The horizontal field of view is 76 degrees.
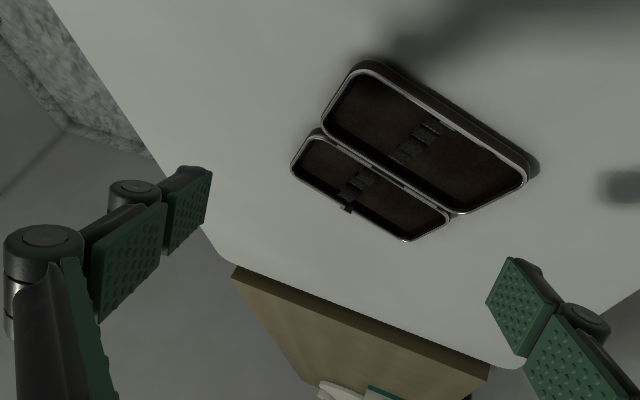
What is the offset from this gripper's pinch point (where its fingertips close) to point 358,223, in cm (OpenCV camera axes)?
(1.8, 0.1, 16.3)

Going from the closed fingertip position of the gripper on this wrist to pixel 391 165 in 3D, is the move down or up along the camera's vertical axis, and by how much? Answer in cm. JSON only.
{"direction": "up", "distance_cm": 3.9}

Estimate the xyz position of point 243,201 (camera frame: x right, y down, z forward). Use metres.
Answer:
(-0.073, 0.001, 0.391)

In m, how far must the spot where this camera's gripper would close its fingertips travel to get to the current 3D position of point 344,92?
0.089

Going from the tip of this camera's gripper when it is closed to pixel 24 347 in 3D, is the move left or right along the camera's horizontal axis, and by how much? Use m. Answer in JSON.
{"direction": "left", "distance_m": 0.070}

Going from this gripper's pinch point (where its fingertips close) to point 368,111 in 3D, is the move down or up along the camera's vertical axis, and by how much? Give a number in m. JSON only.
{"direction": "up", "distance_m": 0.066}

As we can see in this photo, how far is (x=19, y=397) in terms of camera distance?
0.232 ft

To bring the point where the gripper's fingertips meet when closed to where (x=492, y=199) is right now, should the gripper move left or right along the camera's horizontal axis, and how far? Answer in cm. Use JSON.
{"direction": "right", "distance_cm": 8.2}

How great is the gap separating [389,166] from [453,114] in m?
0.058

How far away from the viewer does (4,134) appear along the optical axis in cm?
213.7

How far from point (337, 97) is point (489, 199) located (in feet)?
0.336

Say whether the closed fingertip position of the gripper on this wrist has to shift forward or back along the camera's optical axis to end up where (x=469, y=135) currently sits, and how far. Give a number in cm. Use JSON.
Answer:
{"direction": "forward", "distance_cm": 2.6}

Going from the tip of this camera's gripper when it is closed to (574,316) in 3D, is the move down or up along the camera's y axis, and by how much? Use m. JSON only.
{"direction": "down", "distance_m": 0.020}

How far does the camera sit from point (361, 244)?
14.22 inches

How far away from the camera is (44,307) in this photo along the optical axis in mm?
84

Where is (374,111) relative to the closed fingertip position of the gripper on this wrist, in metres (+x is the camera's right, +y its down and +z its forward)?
(0.016, -0.066, 0.050)

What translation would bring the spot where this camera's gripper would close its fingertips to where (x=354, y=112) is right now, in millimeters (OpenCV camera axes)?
(6, -67, 57)

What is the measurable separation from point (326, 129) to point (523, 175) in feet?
0.350

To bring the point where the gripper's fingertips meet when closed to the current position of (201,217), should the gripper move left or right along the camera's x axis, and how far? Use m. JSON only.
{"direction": "left", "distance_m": 0.063}

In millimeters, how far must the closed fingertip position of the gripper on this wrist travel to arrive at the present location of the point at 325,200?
156
